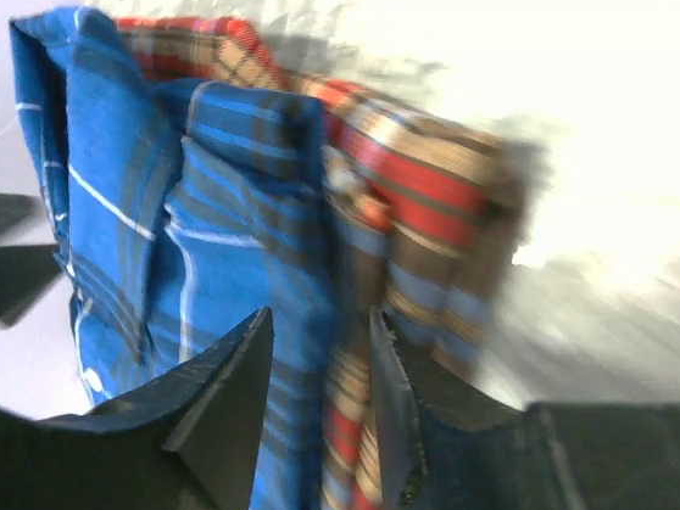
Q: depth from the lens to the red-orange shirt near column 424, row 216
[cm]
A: 13.0 cm
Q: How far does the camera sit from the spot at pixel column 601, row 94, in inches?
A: 4.5 in
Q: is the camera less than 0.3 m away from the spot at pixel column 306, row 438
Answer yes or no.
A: yes
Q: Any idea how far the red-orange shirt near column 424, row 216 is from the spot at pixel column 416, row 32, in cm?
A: 6.4 cm
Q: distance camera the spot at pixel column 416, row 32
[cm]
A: 15.2 cm
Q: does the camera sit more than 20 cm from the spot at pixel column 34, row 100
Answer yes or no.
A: yes
